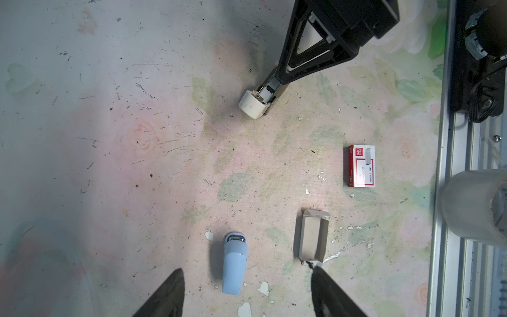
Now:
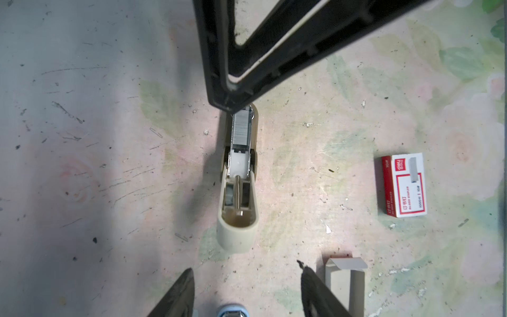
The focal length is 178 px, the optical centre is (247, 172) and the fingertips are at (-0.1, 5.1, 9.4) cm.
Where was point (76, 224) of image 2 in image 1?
[140, 163]
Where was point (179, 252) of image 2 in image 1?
[205, 192]
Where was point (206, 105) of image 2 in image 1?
[234, 97]
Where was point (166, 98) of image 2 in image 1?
[208, 89]
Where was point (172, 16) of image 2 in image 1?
[218, 38]
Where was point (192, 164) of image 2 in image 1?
[220, 134]
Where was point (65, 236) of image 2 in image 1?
[132, 170]
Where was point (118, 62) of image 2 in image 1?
[180, 63]
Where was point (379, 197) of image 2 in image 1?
[344, 174]
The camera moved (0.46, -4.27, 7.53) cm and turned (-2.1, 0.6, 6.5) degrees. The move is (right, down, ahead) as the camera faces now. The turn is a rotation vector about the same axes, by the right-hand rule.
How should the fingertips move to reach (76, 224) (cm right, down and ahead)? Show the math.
In image 1: (140, 163)
Lens distortion: small
With the camera's turn undone = (140, 163) rotated by (2.1, -0.6, -6.5) degrees = (137, 169)
Disparity in x = 137 - 76 = 61 px
Pixels from centre = 137 - 247 = -110 px
Depth = (focal length × move right - pixels from centre × move ahead) / disparity = (178 × 0.46 - (-110) × 7.53) / 61 = (81.88 - (-828.3)) / 61 = 910.18 / 61 = 14.9 cm
Right of the camera ≈ -14.3 cm
Down from the camera ≈ 4.1 cm
Offset = (right, down, depth) - fingertips = (-14.3, 4.1, 14.9) - (-0.1, 5.1, 9.4) = (-14.2, -1.0, 5.5) cm
Between the fingers? no
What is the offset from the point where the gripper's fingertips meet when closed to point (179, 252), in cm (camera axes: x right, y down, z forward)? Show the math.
In image 1: (205, 192)
Lens distortion: small
With the camera's turn undone = (205, 192) rotated by (2.1, -0.6, -6.5) degrees = (205, 190)
Disparity in y = 190 - 252 = -62 px
Pixels from centre = 190 - 172 = 18 px
Depth = (focal length × move down - pixels from centre × move ahead) / disparity = (178 × (-4.27) - 18 × 7.53) / (-62) = (-760.06 - 135.54) / (-62) = -895.6 / (-62) = 14.4 cm
Right of the camera ≈ -5.5 cm
Down from the camera ≈ 6.1 cm
Offset = (right, down, depth) - fingertips = (-5.5, 6.1, 14.4) - (-0.1, 5.1, 9.4) = (-5.4, 1.0, 5.0) cm
Between the fingers? no
